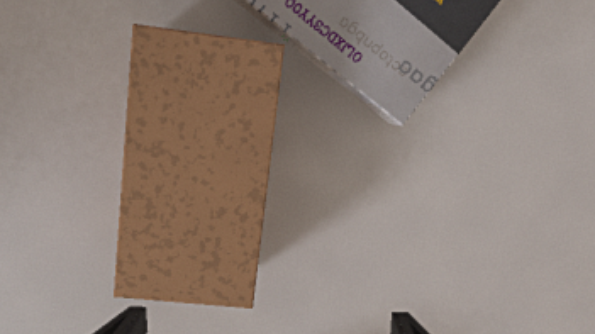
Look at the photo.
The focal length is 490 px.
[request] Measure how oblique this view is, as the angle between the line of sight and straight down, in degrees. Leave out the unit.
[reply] 10
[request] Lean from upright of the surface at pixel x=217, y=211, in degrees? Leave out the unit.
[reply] 90
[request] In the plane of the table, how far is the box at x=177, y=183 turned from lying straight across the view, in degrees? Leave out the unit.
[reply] 83
